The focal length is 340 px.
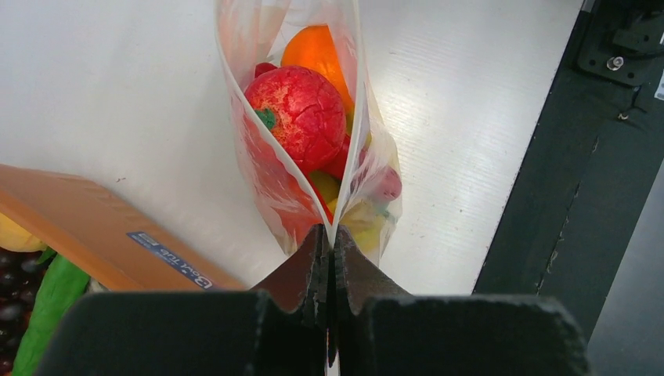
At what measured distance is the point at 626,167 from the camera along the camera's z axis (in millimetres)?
348

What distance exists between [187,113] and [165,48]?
0.078 metres

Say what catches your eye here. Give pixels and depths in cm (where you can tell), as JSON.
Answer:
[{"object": "red tomato", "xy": [301, 110], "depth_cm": 19.1}, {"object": "pale zipper", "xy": [358, 111]}]

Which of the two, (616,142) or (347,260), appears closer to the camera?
(347,260)

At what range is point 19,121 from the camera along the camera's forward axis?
1.293ft

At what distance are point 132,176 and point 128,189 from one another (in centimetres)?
1.6

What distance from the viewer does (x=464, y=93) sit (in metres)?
0.360

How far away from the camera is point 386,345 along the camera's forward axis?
30mm

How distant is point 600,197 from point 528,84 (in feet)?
0.461

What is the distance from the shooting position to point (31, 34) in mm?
393

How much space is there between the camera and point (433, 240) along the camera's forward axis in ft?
1.189

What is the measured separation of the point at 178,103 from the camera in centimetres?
38.0

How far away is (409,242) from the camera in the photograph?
0.364m

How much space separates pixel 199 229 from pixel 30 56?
28.7 cm

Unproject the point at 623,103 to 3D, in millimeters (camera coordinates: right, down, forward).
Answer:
(298, -91, 348)

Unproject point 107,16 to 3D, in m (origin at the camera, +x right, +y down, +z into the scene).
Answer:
(-0.264, -0.201, 0.386)

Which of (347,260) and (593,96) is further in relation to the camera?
(593,96)

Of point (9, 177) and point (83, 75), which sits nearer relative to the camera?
point (9, 177)
